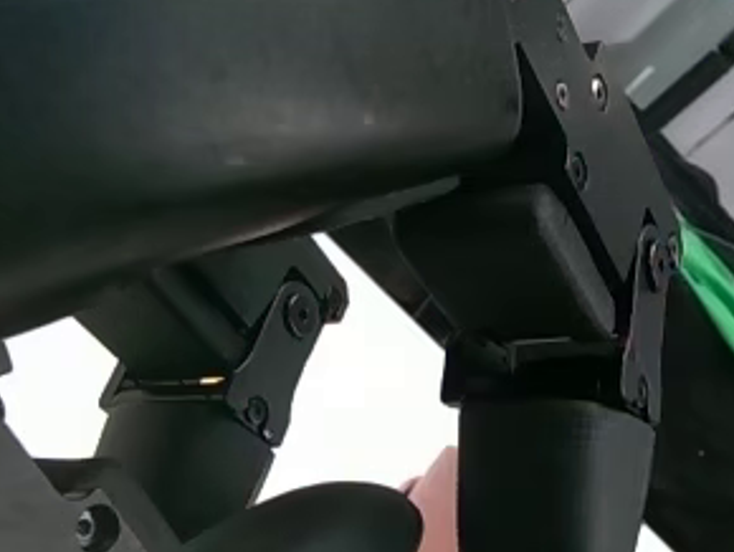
depth of the surface at 606,173	13 centimeters
distance between the surface at 393,421 and the surface at 606,173	37 centimeters
distance between the surface at 426,236 and the surface at 150,62	6 centimeters
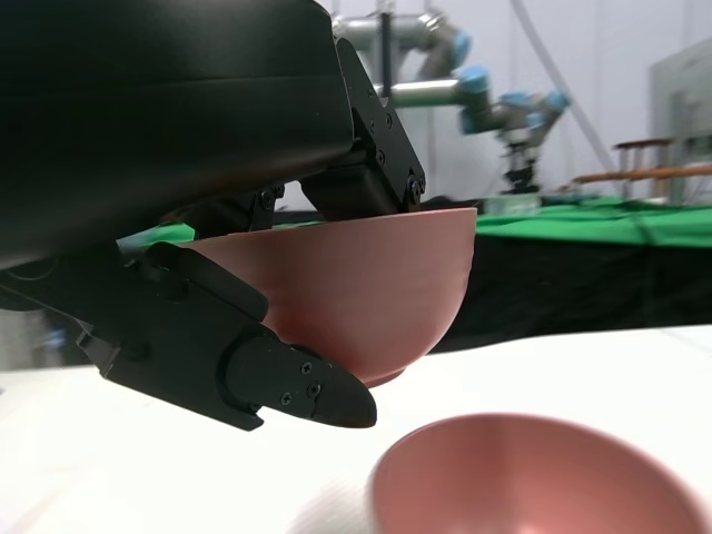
depth of the surface at 452,121	186 centimeters
distance between the surface at 683,71 and the surface at 572,460	164 centimeters
distance between the surface at 367,205 and the surface at 452,121	187 centimeters
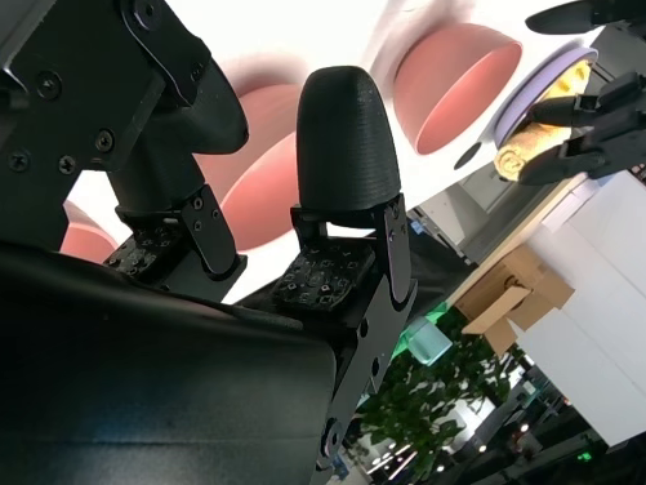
depth of the surface at 453,27	40 centimeters
distance between the surface at 453,21 and the surface at 491,191	172 centimeters
distance between the surface at 475,16 and the surface at 262,139	26 centimeters
